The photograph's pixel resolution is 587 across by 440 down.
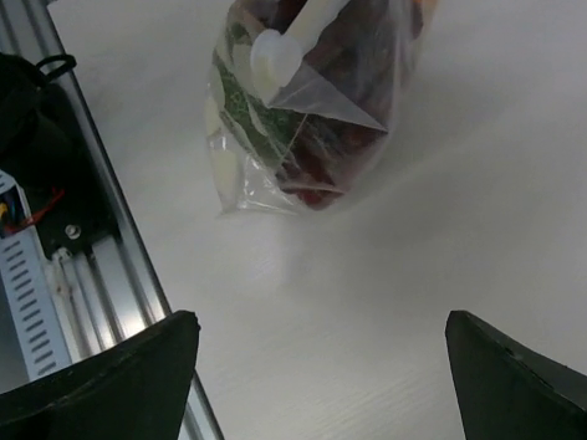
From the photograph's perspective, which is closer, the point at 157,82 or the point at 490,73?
the point at 490,73

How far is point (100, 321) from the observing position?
0.429m

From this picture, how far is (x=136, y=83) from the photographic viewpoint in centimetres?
53.3

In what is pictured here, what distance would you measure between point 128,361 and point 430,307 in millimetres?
297

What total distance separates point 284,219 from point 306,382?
13.9cm

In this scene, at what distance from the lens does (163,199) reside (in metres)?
0.465

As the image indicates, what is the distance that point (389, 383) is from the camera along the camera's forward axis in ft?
1.139

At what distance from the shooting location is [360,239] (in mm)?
398

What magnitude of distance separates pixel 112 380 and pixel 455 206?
342 millimetres

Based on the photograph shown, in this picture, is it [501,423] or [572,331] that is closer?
[501,423]

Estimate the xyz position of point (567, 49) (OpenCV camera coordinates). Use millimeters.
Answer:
(242, -152, 421)

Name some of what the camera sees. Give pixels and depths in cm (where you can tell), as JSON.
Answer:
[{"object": "aluminium rail", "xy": [54, 276], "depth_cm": 45.7}, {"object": "bag", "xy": [309, 90]}]

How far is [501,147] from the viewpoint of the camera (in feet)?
1.309

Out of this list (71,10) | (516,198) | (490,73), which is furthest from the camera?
(71,10)

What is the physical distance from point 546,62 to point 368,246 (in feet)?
0.754

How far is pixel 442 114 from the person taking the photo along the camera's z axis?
0.425m

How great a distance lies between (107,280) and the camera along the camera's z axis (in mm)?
444

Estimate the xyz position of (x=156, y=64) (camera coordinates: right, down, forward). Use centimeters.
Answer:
(-14.4, -16.3, 53.7)
